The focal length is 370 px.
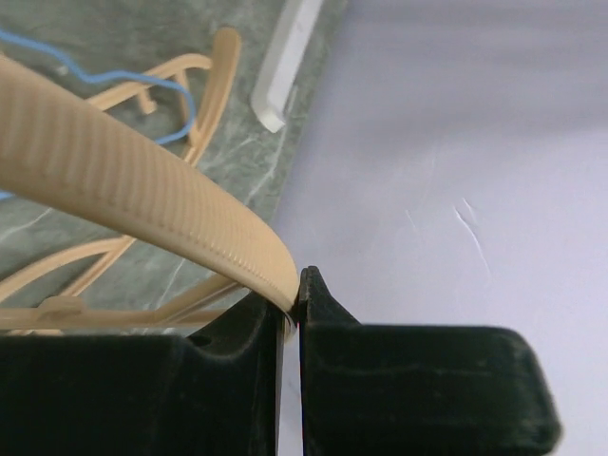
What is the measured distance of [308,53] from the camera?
15.82 inches

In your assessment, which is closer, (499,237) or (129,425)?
(129,425)

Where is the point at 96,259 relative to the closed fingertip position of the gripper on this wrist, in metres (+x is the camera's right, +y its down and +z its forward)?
(-0.145, 0.007, 0.105)

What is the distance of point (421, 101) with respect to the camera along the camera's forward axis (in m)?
0.436

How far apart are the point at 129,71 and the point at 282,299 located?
0.704 ft

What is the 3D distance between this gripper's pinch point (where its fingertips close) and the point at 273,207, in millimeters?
291

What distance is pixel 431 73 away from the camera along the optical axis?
17.11 inches

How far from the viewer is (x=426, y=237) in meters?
0.414

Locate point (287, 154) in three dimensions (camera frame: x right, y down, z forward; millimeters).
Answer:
(-27, -81, 425)

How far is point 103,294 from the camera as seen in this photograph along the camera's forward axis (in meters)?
0.270

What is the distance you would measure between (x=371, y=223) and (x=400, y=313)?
0.106 metres

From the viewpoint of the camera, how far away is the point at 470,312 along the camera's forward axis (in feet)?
1.267

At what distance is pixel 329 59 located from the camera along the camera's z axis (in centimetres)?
49.3

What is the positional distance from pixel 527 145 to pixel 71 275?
423 mm

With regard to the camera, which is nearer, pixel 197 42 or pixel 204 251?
pixel 204 251

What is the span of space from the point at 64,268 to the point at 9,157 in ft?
0.781

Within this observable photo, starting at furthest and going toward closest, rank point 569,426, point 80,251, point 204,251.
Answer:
point 569,426, point 80,251, point 204,251

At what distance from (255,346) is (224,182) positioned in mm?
295

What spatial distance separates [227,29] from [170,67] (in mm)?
65

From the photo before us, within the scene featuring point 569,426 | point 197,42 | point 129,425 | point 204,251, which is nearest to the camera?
point 129,425

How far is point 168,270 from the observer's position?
319mm

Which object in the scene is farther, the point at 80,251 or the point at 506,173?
the point at 506,173

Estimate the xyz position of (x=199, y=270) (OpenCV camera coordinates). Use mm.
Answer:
(-106, 43, 354)

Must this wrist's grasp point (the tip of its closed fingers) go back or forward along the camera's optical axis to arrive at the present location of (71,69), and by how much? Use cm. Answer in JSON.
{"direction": "forward", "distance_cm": 5.4}

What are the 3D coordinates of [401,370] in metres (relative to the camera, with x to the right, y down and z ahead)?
(0.008, 0.012, 0.032)

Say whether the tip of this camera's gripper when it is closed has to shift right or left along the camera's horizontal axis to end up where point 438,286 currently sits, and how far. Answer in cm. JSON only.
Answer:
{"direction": "right", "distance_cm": 14.0}

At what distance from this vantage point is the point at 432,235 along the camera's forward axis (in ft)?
1.349
